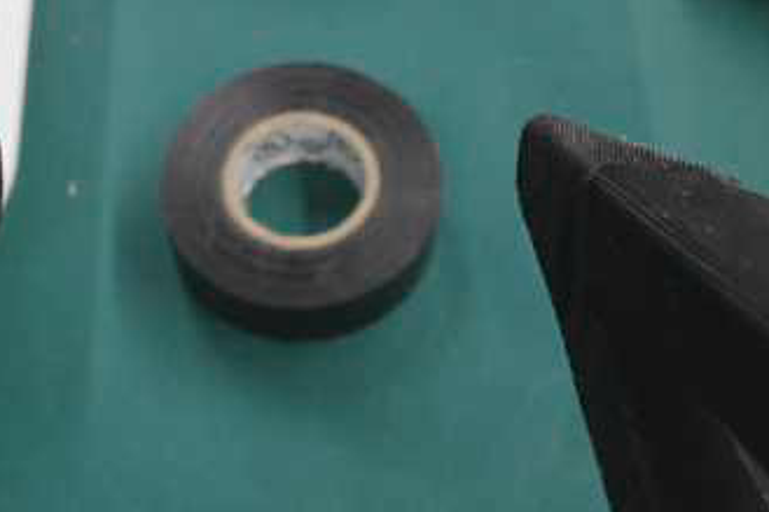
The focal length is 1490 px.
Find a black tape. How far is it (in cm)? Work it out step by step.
Pixel: (316, 286)
Endpoints: (162, 202), (440, 202)
Size in pixels = 440 − 162 = 278 px
Actual size ≈ 6.5 cm
Depth = focal length × actual size ÷ size in pixels = 1490 × 6.5 ÷ 278 = 34.8 cm
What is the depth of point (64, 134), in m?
0.382
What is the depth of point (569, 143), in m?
0.148
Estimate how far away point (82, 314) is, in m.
0.354
